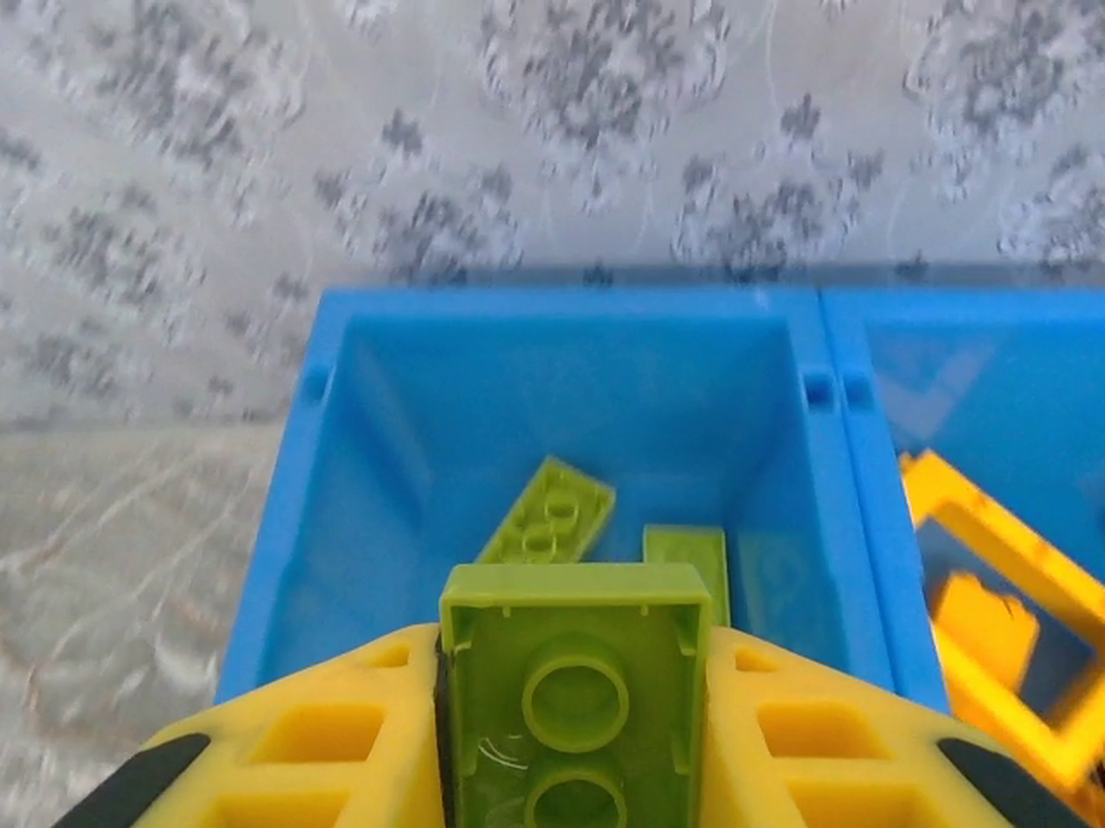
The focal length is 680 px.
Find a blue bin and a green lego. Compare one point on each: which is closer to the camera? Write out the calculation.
Blue bin: pixel (693, 397), depth: about 23.3 cm
Green lego: pixel (577, 663), depth: about 7.5 cm
Depths: 7.5 < 23.3
Answer: green lego
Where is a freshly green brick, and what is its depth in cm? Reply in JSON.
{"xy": [669, 544], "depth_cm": 26.7}
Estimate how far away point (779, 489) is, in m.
0.202
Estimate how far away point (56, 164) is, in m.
0.205
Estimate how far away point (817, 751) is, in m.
0.069
